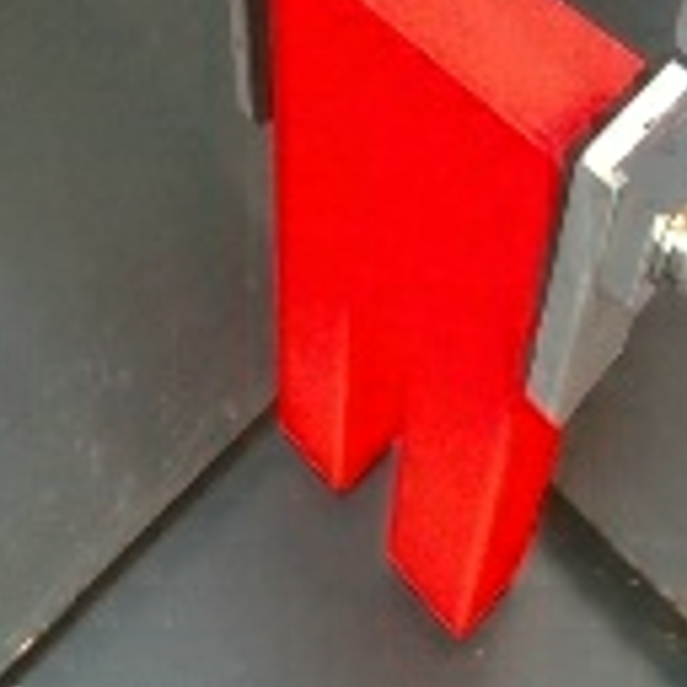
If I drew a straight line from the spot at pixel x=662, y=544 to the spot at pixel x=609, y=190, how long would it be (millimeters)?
Around 103 mm.
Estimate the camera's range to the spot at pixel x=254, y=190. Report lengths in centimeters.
The camera is 21.0 cm from the spot at pixel x=254, y=190.
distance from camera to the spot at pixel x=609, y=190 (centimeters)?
About 10.6 cm from the camera.
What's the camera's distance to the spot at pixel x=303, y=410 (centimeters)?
Approximately 20.3 cm.
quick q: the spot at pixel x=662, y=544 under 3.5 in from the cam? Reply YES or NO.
NO
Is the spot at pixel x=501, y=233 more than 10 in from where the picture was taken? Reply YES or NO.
NO
